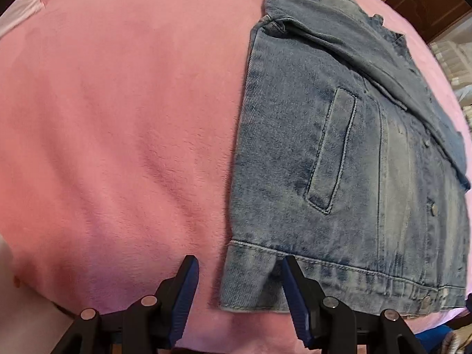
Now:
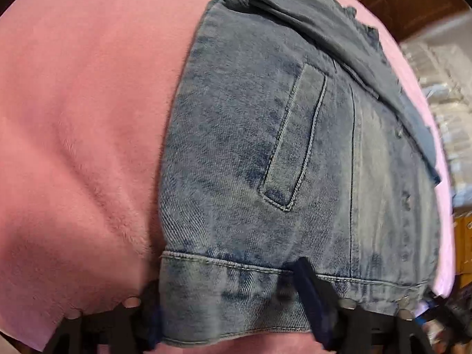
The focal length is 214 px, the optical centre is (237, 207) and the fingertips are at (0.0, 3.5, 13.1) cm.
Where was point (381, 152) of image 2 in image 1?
[406, 163]
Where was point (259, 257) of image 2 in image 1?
[305, 249]
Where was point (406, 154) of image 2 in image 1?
[433, 162]
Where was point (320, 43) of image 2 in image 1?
[351, 62]
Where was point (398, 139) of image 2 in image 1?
[425, 149]
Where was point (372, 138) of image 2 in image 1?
[398, 151]
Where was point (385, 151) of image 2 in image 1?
[410, 162]
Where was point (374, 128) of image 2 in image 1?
[400, 142]
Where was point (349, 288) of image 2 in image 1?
[376, 280]
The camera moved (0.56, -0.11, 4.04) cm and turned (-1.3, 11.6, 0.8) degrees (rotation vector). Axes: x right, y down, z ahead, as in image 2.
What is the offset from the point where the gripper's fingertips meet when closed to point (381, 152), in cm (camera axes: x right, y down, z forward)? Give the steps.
In image 1: (406, 163)
Lens distortion: too large to triangulate
Depth ≈ 17.6 cm
Right of the camera ≈ 14.7 cm
Down from the camera ≈ -5.7 cm
Offset = (right, down, depth) − fingertips = (14.7, -5.7, 17.6) − (0.0, 3.5, 13.1) = (14.7, -9.2, 4.5) cm
Between the fingers? no
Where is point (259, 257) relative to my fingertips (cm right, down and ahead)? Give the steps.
In image 1: (305, 249)
Lens distortion: too large to triangulate
Depth ≈ 11.0 cm
Right of the camera = (x − centre x) × depth ÷ focal length = (259 − 237) × 11.0 ÷ 214 = 1.1 cm
Down from the camera = (y − centre y) × depth ÷ focal length = (257 − 207) × 11.0 ÷ 214 = 2.6 cm
Offset = (right, down, depth) − fingertips = (1.1, 2.6, 11.0) − (0.0, 3.5, 13.1) = (1.1, -0.9, -2.1) cm
Between the fingers? maybe
